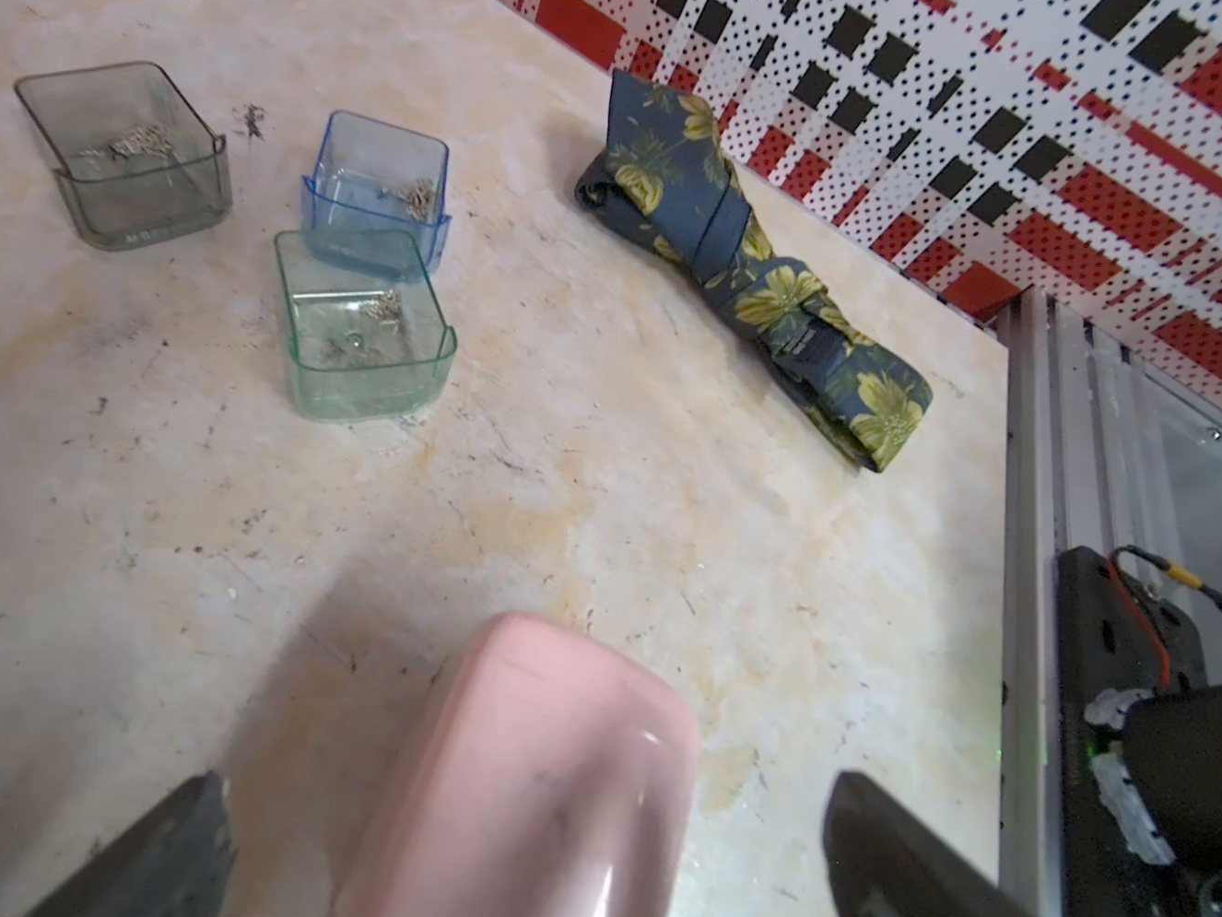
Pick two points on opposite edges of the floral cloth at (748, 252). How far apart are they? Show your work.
Physical span ≈ 19.9 cm
Edge pixels: (609, 119), (921, 418)
Span in pixels = √((921 - 609)² + (418 - 119)²) = 432 px
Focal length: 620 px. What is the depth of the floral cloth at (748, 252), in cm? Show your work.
Distance = focal length × physical span / span in pixels = 620 × 19.9 / 432 = 28.6 cm
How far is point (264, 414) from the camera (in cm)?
21.7
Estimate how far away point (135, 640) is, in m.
0.174
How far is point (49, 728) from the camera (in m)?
0.159
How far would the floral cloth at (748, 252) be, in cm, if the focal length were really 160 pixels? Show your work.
Distance = focal length × physical span / span in pixels = 160 × 19.9 / 432 = 7.4 cm
